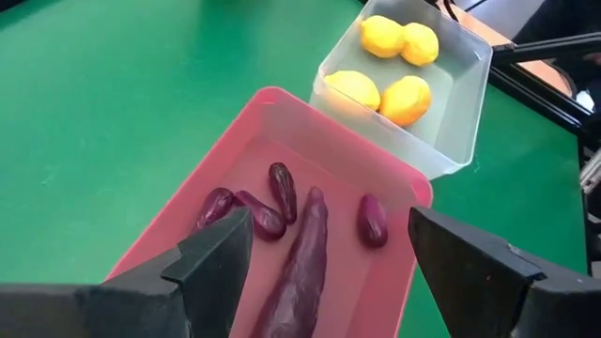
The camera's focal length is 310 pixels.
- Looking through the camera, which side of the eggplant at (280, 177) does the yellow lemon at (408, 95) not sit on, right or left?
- left
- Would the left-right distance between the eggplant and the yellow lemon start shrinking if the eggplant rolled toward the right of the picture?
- yes
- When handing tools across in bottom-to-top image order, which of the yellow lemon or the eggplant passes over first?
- the eggplant
